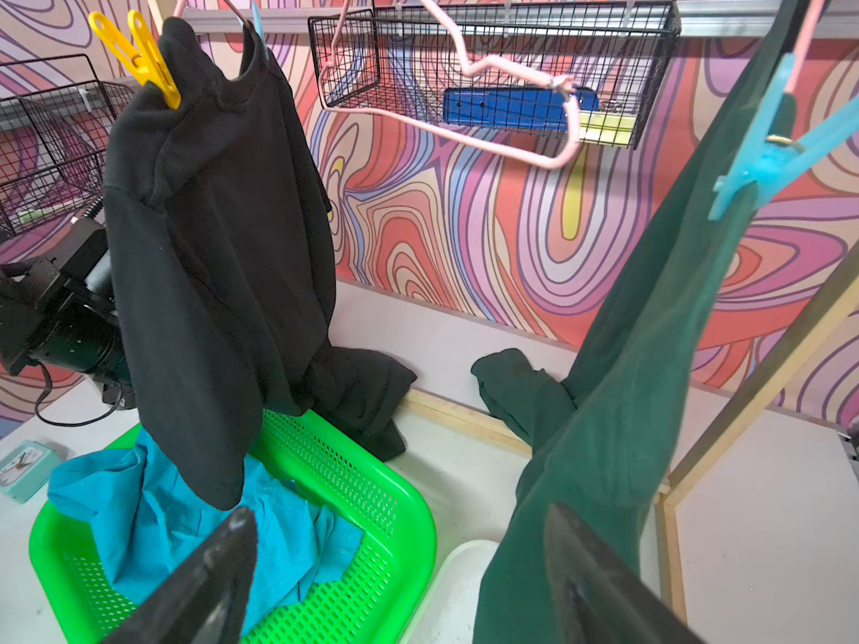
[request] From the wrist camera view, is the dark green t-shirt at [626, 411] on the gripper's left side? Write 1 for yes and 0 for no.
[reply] 0
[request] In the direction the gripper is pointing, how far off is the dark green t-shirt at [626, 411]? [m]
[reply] 0.051 m
